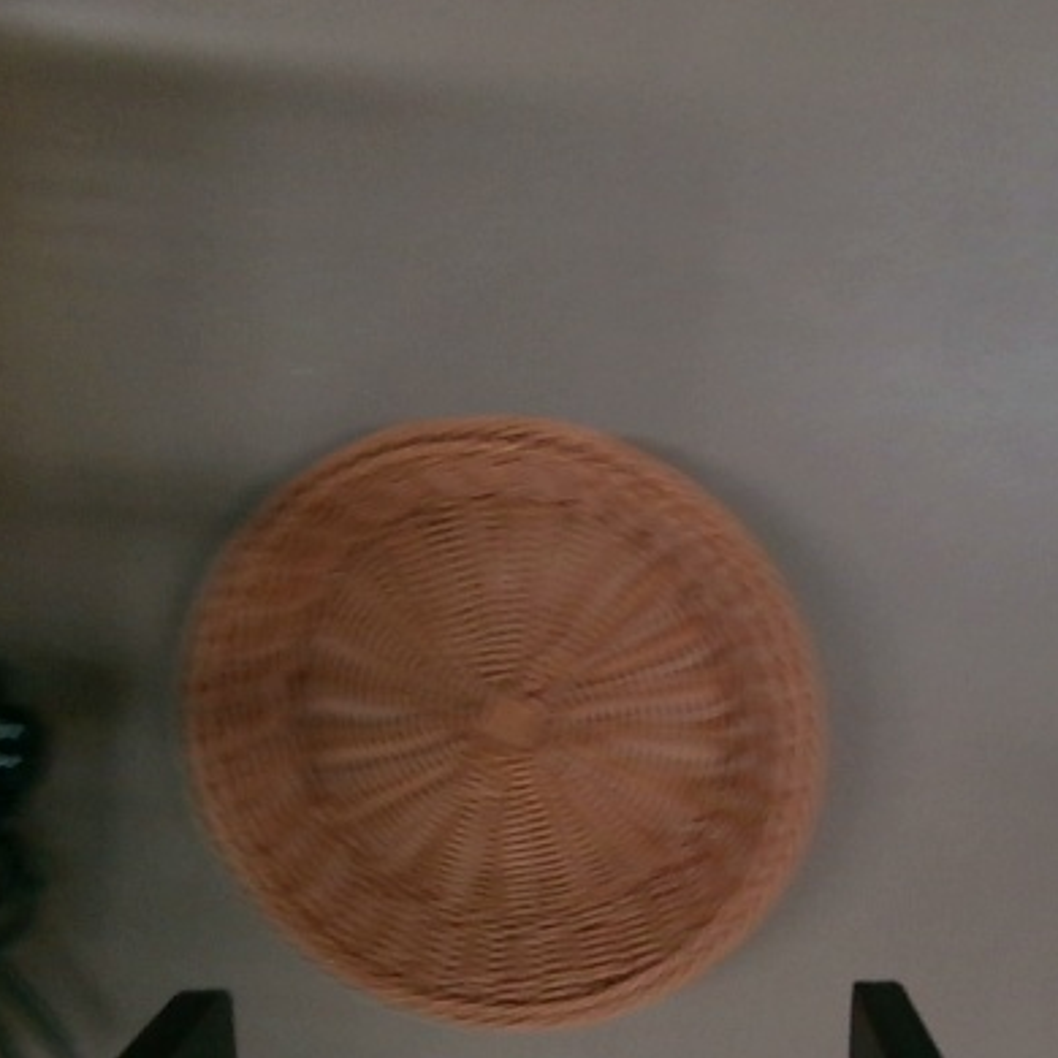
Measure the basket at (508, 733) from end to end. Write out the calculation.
Actual size ~ 28.7 cm
Edges: (185, 722), (820, 722)
Size in the image = 820 - 185 = 635 px
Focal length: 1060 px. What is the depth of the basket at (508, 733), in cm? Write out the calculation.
Distance = focal length * actual size / size in the image = 1060 * 28.7 / 635 = 47.9 cm
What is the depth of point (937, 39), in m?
0.46
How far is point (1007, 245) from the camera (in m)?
0.47
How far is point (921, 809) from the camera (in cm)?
53.9
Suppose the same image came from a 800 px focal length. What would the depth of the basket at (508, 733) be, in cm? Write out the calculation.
Distance = focal length * actual size / size in the image = 800 * 28.7 / 635 = 36.2 cm
